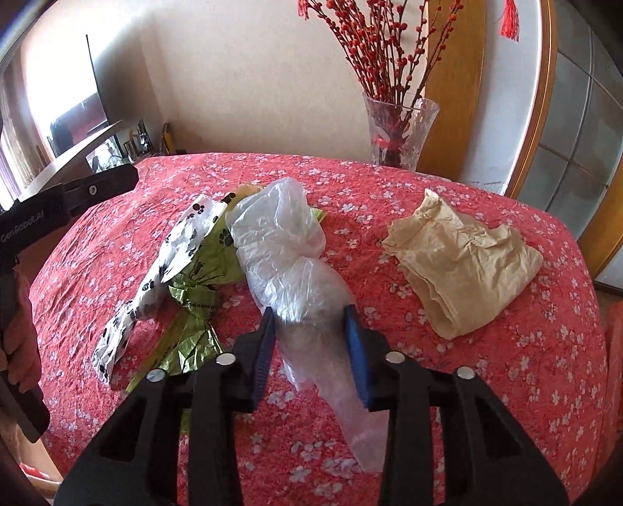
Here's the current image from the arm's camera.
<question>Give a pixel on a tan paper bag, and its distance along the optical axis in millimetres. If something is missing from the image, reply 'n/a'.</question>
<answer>(459, 265), 143mm</answer>
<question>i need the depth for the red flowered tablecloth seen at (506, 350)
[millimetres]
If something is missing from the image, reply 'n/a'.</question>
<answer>106mm</answer>
